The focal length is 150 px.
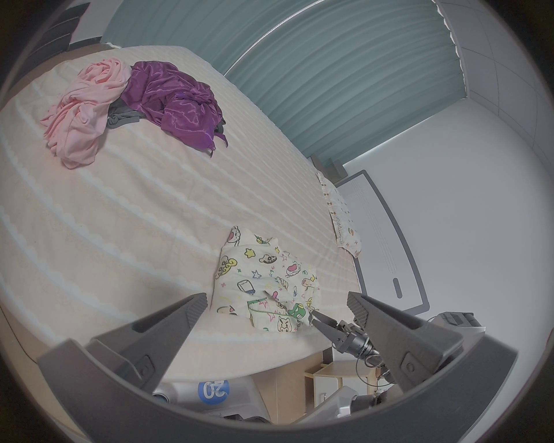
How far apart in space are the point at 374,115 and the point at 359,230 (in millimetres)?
1287

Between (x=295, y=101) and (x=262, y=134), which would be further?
(x=295, y=101)

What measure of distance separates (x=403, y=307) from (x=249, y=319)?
1136mm

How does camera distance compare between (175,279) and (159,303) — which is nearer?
(159,303)

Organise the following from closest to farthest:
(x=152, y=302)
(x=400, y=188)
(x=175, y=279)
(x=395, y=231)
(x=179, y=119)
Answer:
1. (x=152, y=302)
2. (x=175, y=279)
3. (x=179, y=119)
4. (x=395, y=231)
5. (x=400, y=188)

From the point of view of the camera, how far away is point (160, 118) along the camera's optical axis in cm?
26.6

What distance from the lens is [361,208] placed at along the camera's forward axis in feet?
4.418

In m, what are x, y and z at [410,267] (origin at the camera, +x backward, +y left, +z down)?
(-0.844, -0.989, 0.341)

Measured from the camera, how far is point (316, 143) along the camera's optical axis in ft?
5.144

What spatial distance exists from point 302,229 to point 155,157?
0.554 meters

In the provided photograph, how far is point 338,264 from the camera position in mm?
803

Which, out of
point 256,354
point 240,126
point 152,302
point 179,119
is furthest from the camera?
point 240,126

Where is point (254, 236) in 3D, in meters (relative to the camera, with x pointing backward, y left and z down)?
(-0.332, 0.048, 0.034)

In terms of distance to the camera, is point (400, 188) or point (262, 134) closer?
point (262, 134)

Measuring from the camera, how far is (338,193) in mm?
1310

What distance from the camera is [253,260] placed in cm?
29.9

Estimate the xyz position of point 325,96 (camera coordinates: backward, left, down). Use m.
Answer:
(-1.137, -0.473, -1.201)

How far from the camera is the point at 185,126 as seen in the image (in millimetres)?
295

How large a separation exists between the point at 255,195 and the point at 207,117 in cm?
26.9

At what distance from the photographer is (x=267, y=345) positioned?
268mm

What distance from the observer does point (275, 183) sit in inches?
24.28

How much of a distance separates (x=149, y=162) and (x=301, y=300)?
48.3cm

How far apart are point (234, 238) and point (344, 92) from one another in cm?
167.6
